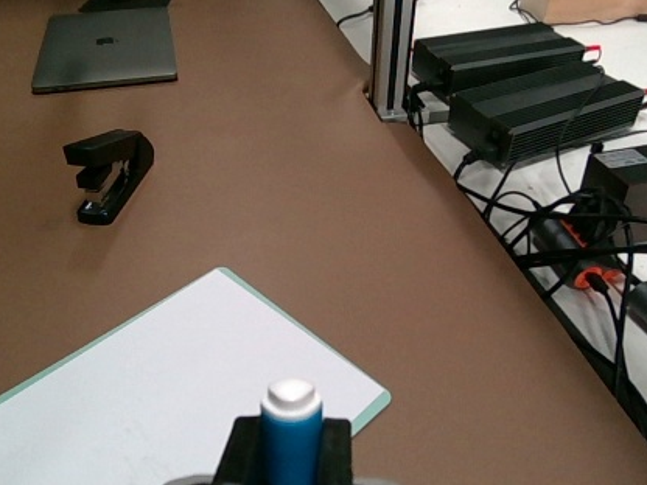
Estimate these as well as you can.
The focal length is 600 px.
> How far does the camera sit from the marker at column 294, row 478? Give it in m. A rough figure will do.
0.15 metres
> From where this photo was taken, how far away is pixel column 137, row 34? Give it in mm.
1041 millimetres
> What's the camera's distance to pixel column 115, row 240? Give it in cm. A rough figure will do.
63 centimetres
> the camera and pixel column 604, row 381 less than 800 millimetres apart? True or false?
True
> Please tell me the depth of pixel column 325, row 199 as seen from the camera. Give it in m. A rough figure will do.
0.69 metres
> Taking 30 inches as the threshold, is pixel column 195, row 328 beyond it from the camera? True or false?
False
